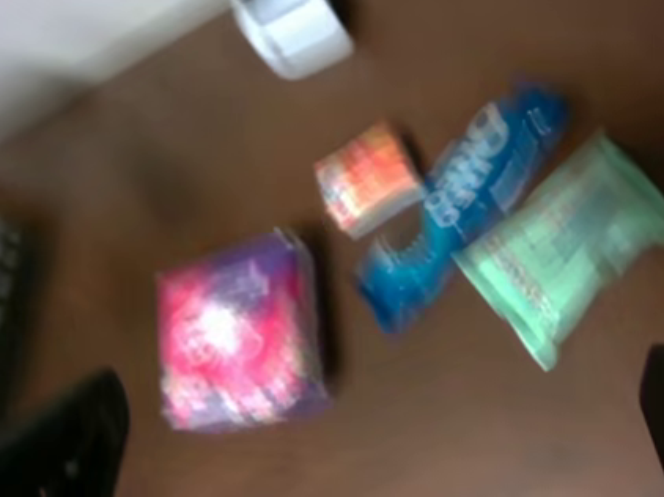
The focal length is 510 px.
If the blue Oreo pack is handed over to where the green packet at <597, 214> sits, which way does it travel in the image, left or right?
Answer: Right
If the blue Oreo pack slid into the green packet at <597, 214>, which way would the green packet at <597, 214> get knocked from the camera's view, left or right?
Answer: Right
